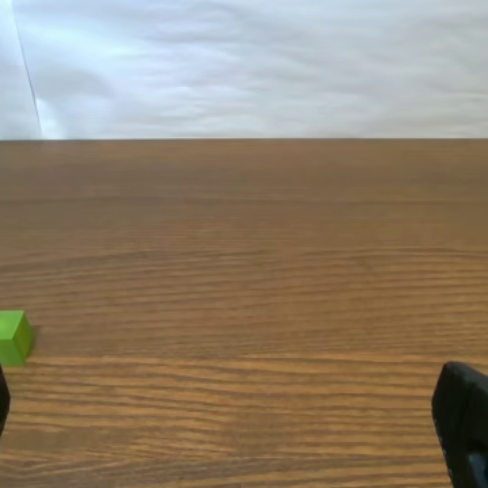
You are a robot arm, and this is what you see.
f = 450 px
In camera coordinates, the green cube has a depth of 29.0 centimetres.
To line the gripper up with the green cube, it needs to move 14.3 centimetres to the left.
